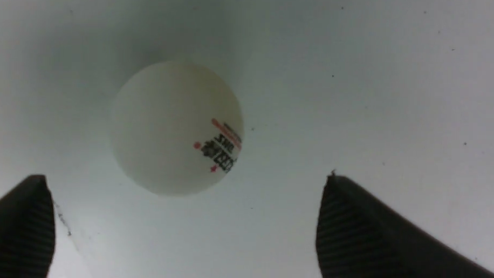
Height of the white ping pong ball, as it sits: 3.9cm
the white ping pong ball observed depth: 12.4cm
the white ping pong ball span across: 3.6cm
